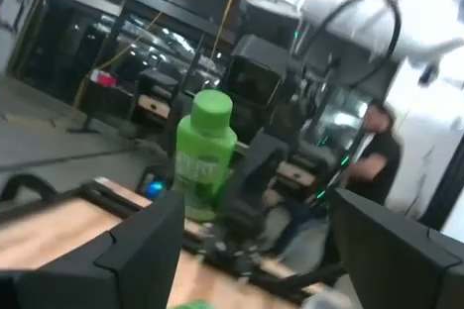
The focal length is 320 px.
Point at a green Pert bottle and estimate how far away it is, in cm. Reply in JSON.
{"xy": [206, 137], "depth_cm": 18.6}
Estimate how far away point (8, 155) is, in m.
2.809
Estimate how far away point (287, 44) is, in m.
0.302
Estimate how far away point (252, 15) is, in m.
0.299
